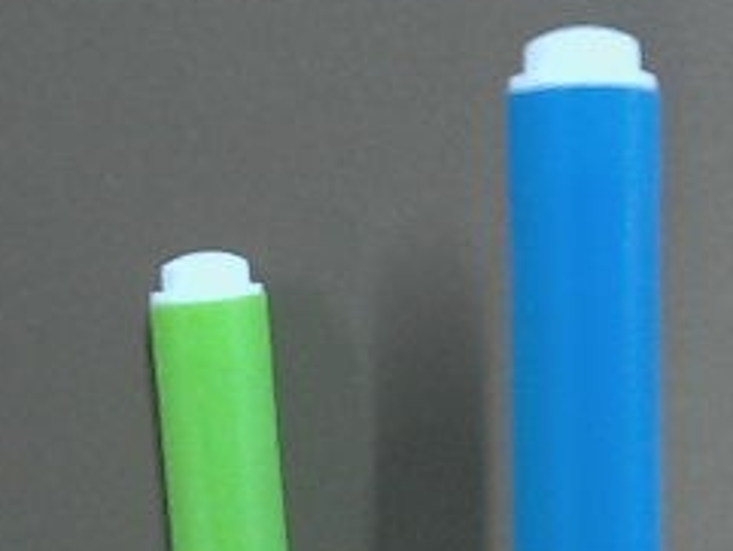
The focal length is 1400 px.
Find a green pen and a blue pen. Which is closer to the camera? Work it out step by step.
Green pen: at (205, 315), depth ≈ 19.4 cm
Blue pen: at (582, 108), depth ≈ 13.8 cm
Comparison: 13.8 < 19.4
Closer to the camera: blue pen
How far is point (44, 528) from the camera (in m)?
0.206
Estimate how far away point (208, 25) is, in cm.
20.6
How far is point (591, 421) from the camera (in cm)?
13.9
